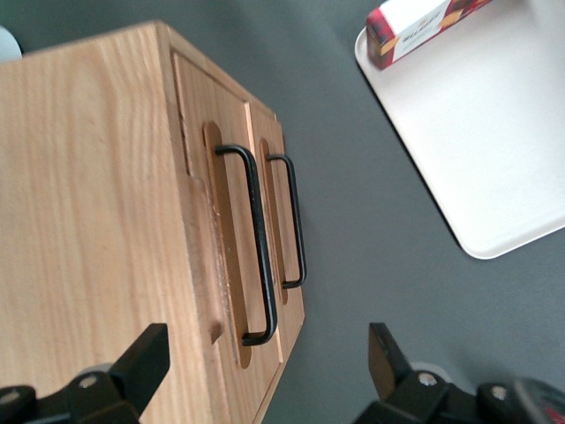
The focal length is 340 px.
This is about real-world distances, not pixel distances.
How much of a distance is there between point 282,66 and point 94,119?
1.204 feet

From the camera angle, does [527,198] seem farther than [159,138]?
Yes

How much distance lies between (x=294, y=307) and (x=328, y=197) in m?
0.18

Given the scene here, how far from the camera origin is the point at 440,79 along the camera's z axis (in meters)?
0.48

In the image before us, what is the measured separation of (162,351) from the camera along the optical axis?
0.14m

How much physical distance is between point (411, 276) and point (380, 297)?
0.06 metres

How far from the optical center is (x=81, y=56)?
0.23 m

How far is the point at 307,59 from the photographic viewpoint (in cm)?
52.5

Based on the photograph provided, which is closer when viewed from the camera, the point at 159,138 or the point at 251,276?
the point at 159,138

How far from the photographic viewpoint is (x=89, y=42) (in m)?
0.23

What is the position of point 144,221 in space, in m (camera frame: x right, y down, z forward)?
(-0.097, 0.006, 0.230)

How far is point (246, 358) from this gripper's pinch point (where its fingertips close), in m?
0.16

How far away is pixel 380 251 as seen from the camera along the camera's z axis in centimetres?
52.9

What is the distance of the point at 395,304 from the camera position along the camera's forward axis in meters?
0.53

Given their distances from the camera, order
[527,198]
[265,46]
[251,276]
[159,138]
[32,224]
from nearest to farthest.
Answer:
1. [159,138]
2. [32,224]
3. [251,276]
4. [527,198]
5. [265,46]

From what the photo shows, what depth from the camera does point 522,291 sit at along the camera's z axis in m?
0.49

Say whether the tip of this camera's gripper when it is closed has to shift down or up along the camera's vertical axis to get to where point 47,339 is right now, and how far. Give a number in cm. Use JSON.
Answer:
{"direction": "down", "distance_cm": 4.5}

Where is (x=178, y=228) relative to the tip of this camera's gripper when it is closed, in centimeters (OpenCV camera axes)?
(-6.2, -4.3, 7.0)

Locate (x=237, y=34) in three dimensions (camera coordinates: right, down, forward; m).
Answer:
(-0.080, -0.288, 0.545)

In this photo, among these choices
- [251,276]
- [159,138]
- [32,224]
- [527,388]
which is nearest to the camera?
[527,388]

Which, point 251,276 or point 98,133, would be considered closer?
point 98,133

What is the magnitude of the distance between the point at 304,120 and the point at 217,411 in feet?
1.37

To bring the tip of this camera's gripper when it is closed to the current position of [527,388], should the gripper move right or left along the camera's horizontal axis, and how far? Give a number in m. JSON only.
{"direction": "right", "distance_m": 0.082}

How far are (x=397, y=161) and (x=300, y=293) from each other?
0.25 m

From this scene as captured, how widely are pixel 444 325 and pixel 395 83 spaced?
37.3 centimetres

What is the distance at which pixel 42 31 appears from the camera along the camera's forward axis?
62.0 centimetres

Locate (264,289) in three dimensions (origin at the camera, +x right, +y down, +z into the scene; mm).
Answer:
(-18, 62, 276)
